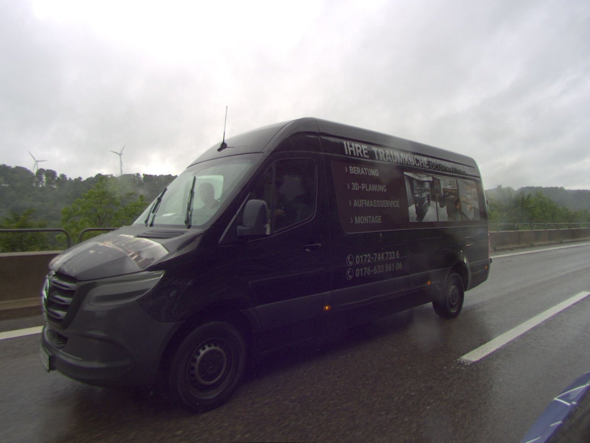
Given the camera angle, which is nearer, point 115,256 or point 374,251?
point 115,256

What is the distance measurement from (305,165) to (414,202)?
1884 mm

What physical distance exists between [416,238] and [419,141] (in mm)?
1302

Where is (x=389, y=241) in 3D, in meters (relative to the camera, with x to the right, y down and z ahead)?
(1.12, 0.23, 4.44)

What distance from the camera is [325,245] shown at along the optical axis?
3.69 m

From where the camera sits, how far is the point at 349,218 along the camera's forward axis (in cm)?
404

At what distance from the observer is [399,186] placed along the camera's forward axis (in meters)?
4.78

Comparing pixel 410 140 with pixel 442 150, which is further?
pixel 442 150

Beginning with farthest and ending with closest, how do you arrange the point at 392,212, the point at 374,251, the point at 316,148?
the point at 392,212
the point at 374,251
the point at 316,148

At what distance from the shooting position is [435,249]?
5.16 m

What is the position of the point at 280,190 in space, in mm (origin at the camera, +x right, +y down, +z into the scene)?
(-136, -276, 3404)

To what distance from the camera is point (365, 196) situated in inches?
169

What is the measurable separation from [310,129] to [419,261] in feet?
7.69

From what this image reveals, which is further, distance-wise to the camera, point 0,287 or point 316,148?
point 0,287

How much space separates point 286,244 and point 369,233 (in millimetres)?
1270

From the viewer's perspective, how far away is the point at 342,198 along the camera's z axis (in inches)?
155

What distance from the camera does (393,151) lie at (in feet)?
15.3

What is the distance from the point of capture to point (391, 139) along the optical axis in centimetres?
479

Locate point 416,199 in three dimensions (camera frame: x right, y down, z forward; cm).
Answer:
(162, -28, 503)

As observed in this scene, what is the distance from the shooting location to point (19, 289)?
562 cm

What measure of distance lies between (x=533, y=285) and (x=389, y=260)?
594 centimetres

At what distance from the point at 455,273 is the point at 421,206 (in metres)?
1.33

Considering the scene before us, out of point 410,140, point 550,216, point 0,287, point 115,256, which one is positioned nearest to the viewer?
point 115,256
